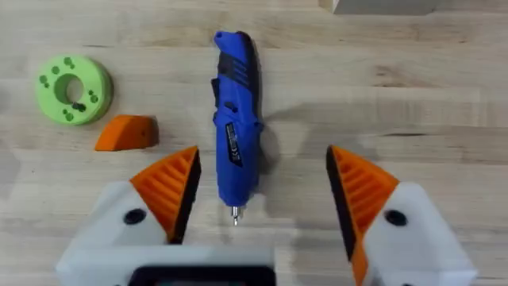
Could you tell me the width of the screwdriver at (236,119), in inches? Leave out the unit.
2.2
